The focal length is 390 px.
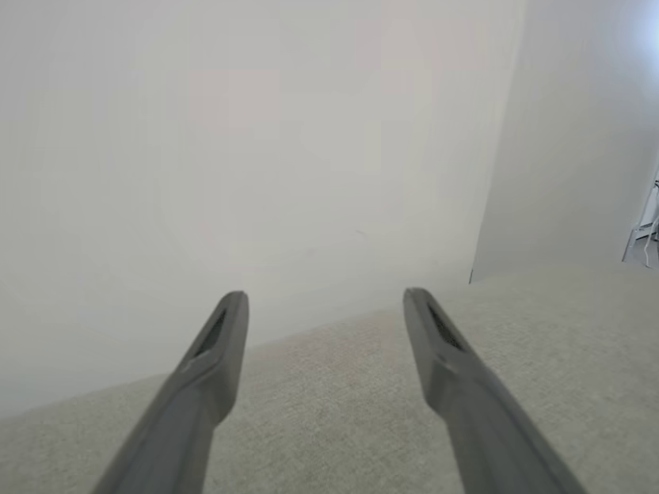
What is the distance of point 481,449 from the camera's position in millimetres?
68

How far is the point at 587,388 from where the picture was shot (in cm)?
23.3

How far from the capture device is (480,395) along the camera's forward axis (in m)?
0.073

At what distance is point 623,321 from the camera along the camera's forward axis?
325mm

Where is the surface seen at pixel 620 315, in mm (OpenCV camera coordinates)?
(249, 58, 335)

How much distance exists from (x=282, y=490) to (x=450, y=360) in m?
0.126

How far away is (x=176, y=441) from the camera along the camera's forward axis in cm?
6.6

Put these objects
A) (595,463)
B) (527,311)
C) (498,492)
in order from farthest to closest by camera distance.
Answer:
(527,311), (595,463), (498,492)

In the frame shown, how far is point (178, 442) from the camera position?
0.216ft

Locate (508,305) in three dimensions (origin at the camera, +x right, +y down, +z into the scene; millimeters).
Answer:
(161, 52, 355)

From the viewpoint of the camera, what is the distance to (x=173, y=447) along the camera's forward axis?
0.212 feet

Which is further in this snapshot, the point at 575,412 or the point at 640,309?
the point at 640,309

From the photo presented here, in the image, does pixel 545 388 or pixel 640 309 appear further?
pixel 640 309

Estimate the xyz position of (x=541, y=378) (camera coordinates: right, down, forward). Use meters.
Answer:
(0.131, 0.081, 0.244)

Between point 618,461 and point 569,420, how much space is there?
0.029m

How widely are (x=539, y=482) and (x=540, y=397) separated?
19.5 centimetres

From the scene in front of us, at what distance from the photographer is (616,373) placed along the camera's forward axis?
247 millimetres

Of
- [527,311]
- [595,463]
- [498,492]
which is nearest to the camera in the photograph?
[498,492]

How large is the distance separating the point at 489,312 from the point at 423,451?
183 millimetres

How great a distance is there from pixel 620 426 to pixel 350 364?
0.149m

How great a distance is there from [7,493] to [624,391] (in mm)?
321

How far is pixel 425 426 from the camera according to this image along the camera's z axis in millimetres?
203

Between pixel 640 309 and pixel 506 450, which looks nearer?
pixel 506 450
